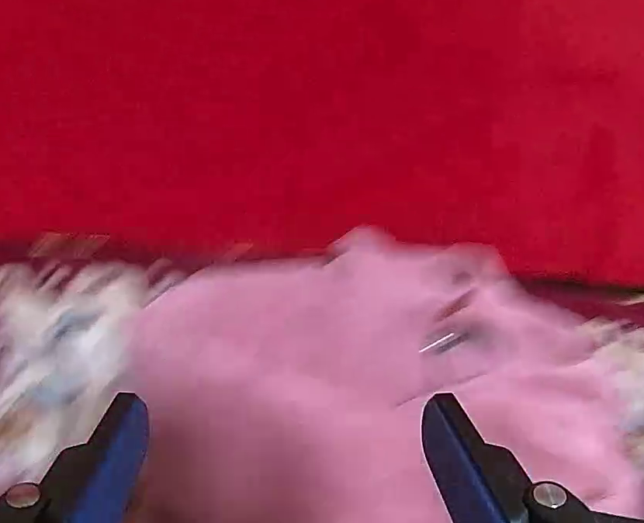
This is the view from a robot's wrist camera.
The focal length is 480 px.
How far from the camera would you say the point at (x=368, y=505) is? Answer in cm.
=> about 25.8cm
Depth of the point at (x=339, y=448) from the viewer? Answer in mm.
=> about 283mm
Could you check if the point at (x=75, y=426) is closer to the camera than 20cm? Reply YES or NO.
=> NO
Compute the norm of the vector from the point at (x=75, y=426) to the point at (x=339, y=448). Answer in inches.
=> about 7.0in
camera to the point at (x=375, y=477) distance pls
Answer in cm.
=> about 27.2cm
